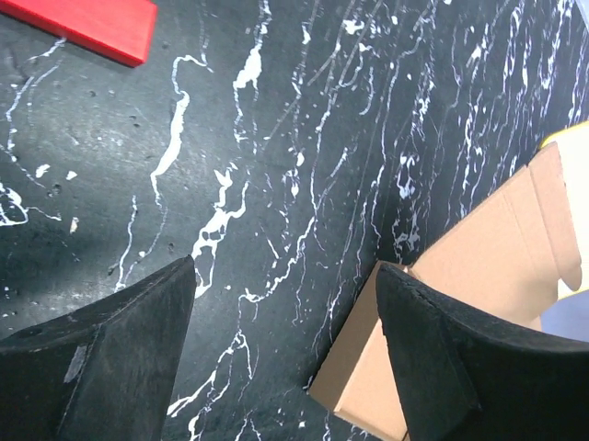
To reach the red block seen at (x=115, y=28), the hand has to go left.
The lateral offset of the box seen at (x=502, y=262) from the gripper fingertips is 21.3 cm to the right.
The distance from the camera to the box seen at (x=502, y=262) is 35.5 cm.
Depth-wise, along the approach, the red block seen at (x=115, y=28) lies in front of the fingers by 8.9 cm.
